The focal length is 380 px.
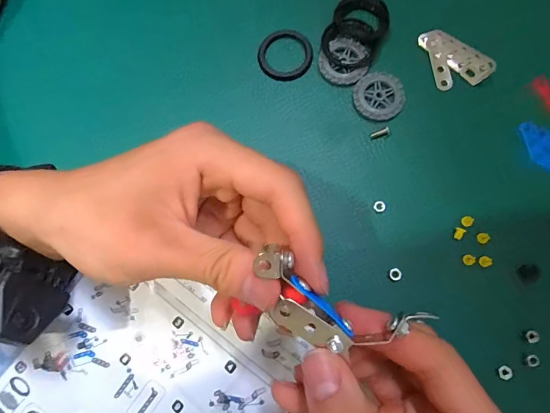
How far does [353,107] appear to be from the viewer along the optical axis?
0.830 feet

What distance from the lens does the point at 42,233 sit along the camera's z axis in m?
0.173

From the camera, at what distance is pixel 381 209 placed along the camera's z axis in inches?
9.35

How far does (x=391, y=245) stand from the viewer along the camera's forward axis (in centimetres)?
23.4

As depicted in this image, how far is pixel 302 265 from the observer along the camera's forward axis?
15.1 centimetres

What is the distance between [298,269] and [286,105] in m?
0.144

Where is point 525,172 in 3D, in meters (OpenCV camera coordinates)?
(0.160, -0.022, 0.241)

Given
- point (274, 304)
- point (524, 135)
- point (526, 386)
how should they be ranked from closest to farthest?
point (274, 304) < point (526, 386) < point (524, 135)

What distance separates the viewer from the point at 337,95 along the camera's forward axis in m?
0.256

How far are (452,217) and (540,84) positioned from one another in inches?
4.34

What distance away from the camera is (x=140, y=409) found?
0.716ft

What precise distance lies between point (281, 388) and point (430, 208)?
146mm

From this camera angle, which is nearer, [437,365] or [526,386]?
[437,365]

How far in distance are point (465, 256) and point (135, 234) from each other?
0.190 meters

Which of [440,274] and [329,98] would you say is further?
[329,98]

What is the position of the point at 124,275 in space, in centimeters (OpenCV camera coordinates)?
(-6.4, 2.9, 16.1)

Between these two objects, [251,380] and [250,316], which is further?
[251,380]

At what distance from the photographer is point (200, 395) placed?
0.706 ft

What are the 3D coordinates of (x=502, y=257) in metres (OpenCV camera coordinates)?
(0.138, 0.031, 0.230)

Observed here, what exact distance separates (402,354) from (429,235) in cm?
10.2

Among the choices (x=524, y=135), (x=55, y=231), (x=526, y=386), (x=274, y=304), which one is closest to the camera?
(x=274, y=304)

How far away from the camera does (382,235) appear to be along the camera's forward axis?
0.773ft

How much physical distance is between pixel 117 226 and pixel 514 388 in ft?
0.753
